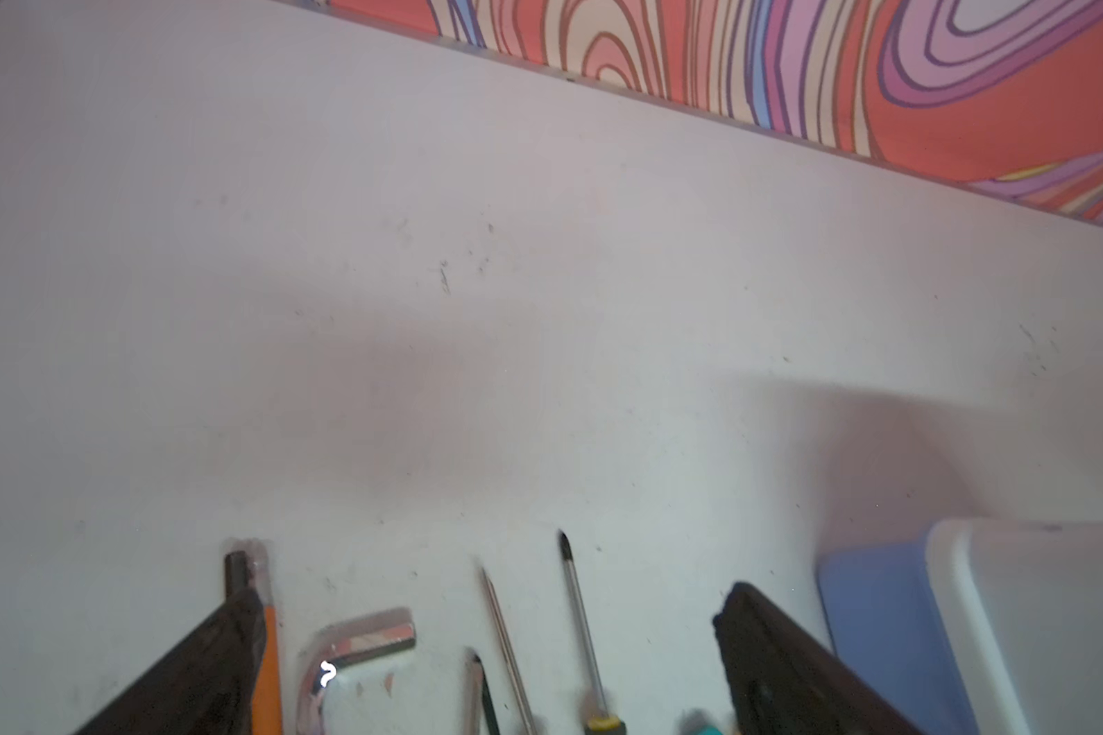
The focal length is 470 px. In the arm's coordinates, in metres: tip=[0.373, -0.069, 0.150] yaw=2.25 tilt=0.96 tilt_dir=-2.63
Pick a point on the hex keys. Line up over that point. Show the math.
Hex keys: at (367, 637)
Where the gripper would land: (413, 615)
Offset right in the picture ≈ -0.019 m
Offset up in the picture ≈ -0.008 m
Picture right, in the arm's axes = (cos(yaw), sin(yaw)) = (cos(2.25), sin(2.25)) = (-0.628, 0.778)
Picture up, in the arm's axes = (-sin(yaw), cos(yaw)) = (-0.778, -0.628)
Move = offset right × picture right + offset up × picture up = -0.019 × (-0.628, 0.778) + (-0.008) × (-0.778, -0.628) = (0.018, -0.010) m
New position = tip + move = (0.373, -0.069) + (0.018, -0.010) = (0.391, -0.079) m
Distance to move = √(0.018² + (-0.010)²) = 0.021 m
Lined up to begin with (within 0.02 m)? 0.021 ≥ 0.02, so no
